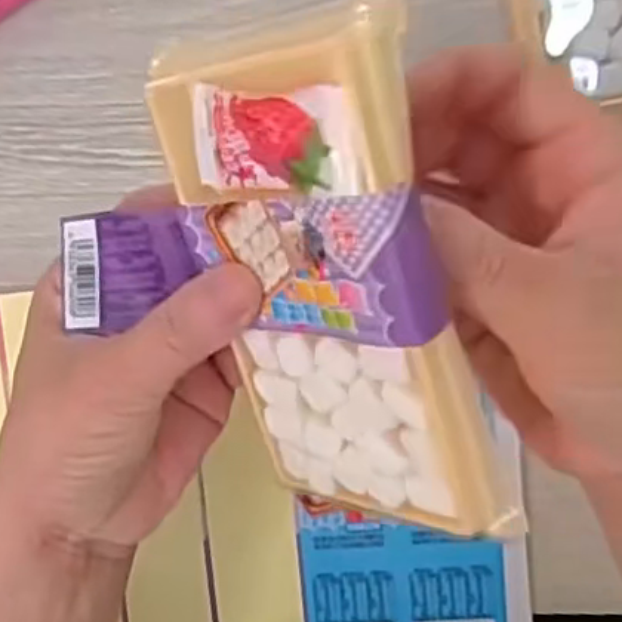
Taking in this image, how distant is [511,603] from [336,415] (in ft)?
0.61

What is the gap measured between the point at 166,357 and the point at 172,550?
6.60 inches

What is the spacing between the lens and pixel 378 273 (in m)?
0.21

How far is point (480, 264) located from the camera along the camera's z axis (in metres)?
0.22

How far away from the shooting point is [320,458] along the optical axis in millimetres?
255

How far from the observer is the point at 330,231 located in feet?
0.68

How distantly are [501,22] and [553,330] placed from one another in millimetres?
192

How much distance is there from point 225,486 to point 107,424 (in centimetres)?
14.2

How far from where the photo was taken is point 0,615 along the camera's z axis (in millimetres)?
264

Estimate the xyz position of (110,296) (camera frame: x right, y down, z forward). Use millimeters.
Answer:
(-62, -4, 270)

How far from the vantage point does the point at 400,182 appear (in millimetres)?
198

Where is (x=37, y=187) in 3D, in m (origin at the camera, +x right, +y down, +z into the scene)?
(-0.118, -0.053, 0.375)

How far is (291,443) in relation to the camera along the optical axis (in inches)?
10.31

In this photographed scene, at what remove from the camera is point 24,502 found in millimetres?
257

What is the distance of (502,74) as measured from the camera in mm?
250

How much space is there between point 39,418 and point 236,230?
0.271ft

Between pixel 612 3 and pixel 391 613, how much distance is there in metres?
0.26

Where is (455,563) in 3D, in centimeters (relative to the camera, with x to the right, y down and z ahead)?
(5.8, 10.6, 38.3)
